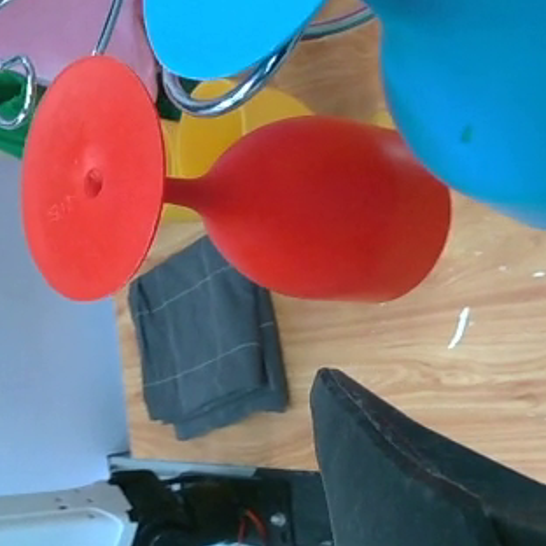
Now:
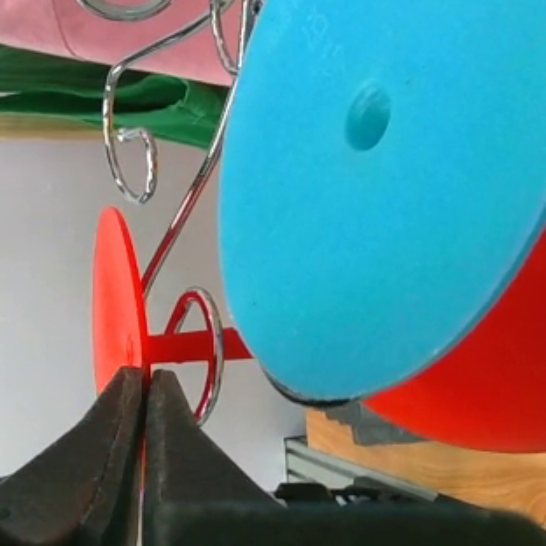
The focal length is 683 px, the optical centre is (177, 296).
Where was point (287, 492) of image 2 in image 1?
[120, 480]
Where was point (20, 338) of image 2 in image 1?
out of view
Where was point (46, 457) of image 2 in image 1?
on the gripper
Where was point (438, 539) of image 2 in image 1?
on the gripper
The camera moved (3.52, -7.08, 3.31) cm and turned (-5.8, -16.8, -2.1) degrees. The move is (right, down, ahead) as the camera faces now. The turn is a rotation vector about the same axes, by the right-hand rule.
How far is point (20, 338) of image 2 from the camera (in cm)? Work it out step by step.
Same point in image 1: out of view, so can't triangulate
Depth by eye ≈ 89.4 cm
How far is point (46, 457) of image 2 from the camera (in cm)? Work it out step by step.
Same point in image 1: it moves with the camera, so can't triangulate
Depth by eye ≈ 9.4 cm
